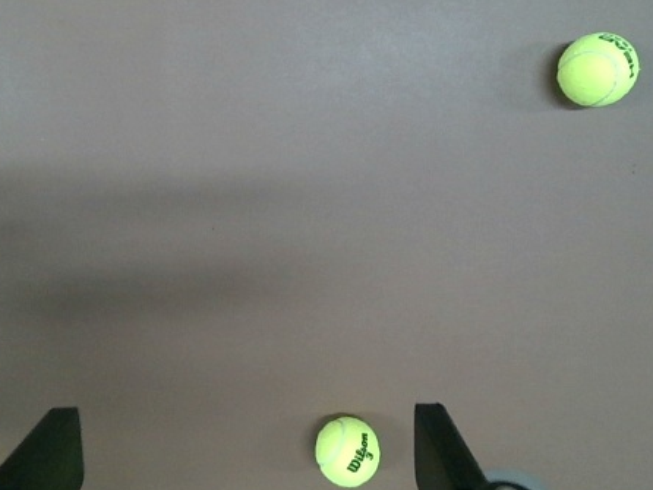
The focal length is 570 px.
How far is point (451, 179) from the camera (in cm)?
56.9
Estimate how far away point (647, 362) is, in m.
0.598
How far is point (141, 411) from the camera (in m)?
0.637
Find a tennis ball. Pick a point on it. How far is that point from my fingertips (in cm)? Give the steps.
Where the fingertips would meet: pixel (248, 413), depth: about 16.4 cm
Tennis ball: pixel (599, 66), depth: about 49.3 cm
Ahead = object depth - fingertip depth = 49.3 - 16.4 = 32.9 cm
Right of the fingertips: about 28.5 cm
Down from the fingertips: about -18.3 cm
Total distance = sqrt(ahead^2 + right^2 + down^2) = sqrt(32.9^2 + 28.5^2 + (-18.3)^2) = 47.2 cm
